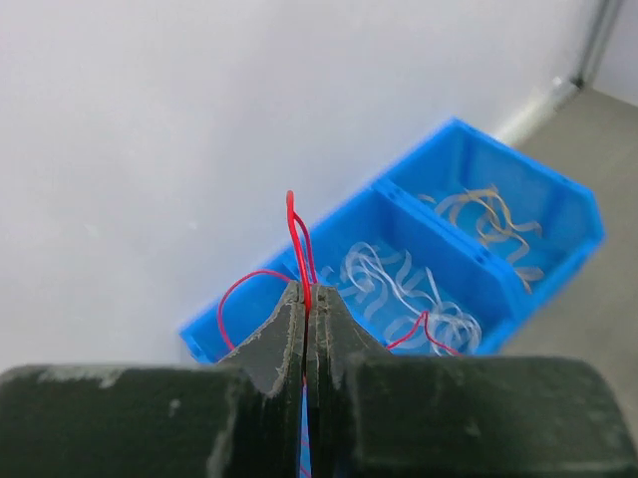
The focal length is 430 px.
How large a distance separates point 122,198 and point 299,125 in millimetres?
178

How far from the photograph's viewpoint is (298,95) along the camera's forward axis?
1.314 ft

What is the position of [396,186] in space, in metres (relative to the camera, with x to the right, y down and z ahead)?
(0.098, -0.066, 0.545)

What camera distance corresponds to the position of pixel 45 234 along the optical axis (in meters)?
0.322

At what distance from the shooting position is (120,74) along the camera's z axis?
29.2cm

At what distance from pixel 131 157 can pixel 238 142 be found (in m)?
0.096

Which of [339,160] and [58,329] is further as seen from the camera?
[339,160]

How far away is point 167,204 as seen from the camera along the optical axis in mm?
377

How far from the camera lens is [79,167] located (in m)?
0.310

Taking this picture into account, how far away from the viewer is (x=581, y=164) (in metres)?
0.646

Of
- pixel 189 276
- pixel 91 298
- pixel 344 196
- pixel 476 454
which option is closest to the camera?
pixel 476 454

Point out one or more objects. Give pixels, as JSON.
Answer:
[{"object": "blue bin", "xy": [547, 269]}, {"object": "thin red cable", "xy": [298, 234]}]

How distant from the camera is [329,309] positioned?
11.5 cm

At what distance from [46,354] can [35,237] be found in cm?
12.7

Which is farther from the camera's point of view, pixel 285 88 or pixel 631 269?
pixel 631 269

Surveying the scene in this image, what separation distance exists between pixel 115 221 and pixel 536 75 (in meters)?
0.660

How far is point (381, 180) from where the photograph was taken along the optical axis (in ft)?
1.817

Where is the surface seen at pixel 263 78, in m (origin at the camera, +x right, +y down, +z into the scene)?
(-0.047, -0.137, 0.366)
